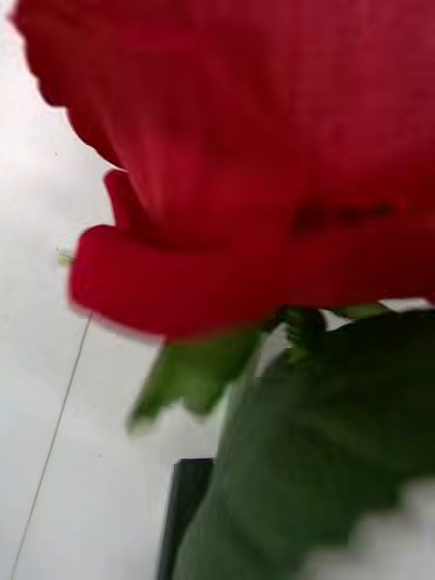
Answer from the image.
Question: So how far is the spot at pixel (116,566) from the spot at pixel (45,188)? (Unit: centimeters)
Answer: Roughly 12.5 centimeters.

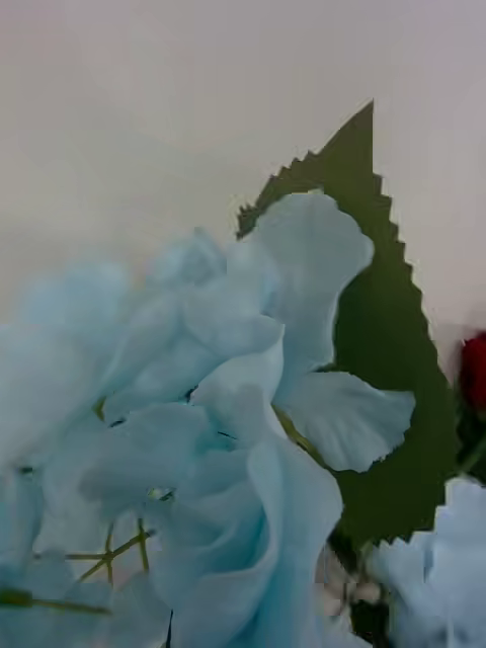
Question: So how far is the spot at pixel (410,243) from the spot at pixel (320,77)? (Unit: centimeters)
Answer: Roughly 10.2 centimeters.

